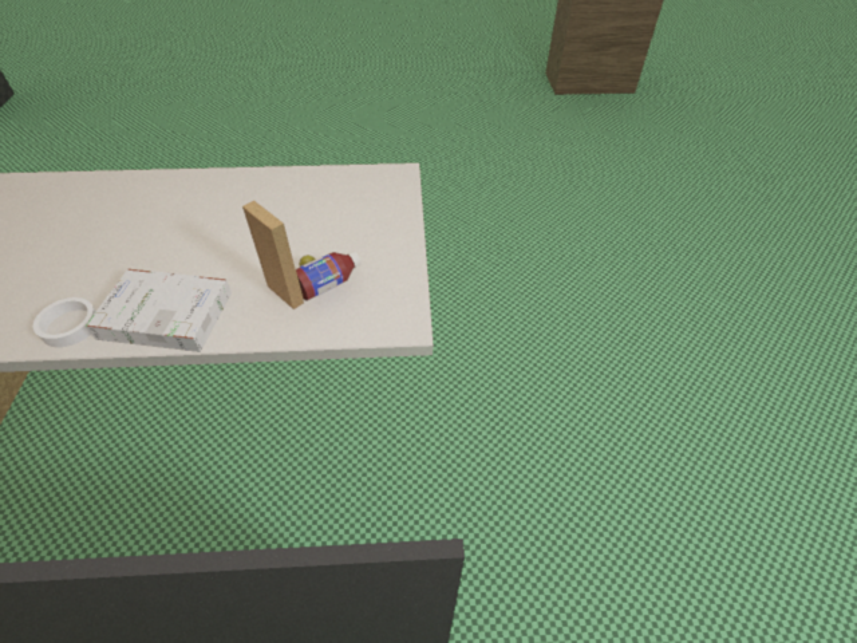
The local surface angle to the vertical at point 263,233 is 1°.
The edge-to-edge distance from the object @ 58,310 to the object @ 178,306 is 1.3 centimetres.
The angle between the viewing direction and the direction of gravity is 41°.
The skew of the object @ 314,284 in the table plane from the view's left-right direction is 38°.
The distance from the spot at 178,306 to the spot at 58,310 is 22.3 centimetres.
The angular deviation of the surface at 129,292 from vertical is 90°.
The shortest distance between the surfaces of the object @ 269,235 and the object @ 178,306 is 6.4 centimetres.
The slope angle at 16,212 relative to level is 0°.
